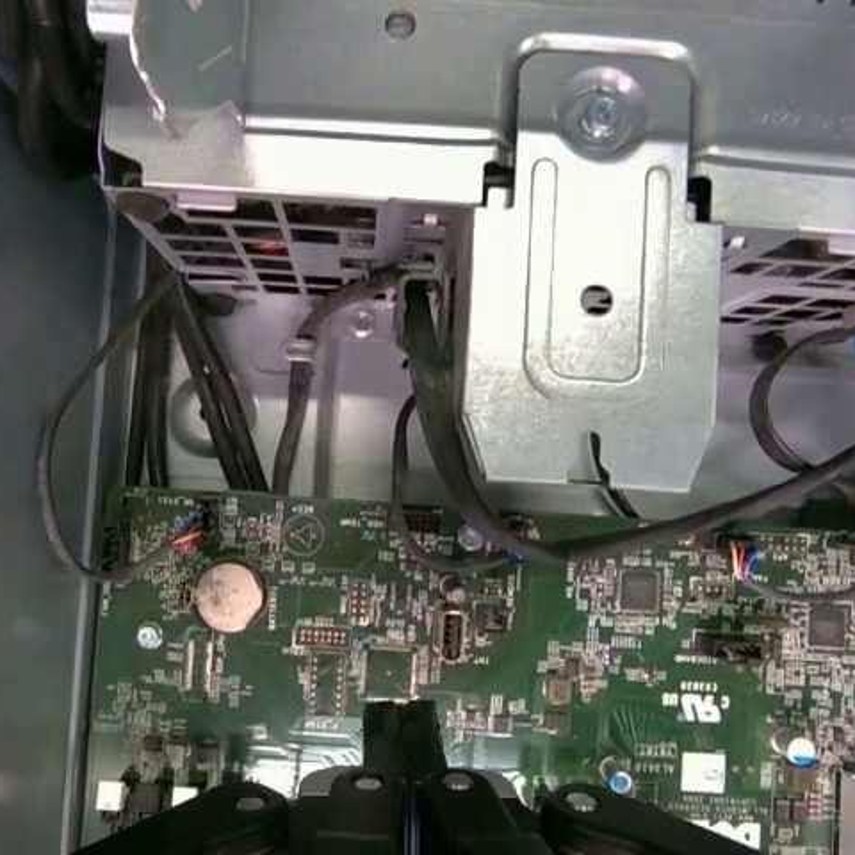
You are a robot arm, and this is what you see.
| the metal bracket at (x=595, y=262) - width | 4.7 cm |
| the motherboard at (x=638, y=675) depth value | 21.2 cm |
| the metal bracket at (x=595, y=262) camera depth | 13.4 cm |
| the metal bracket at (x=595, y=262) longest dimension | 8.5 cm |
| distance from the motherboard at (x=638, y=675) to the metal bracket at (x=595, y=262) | 13.7 cm |
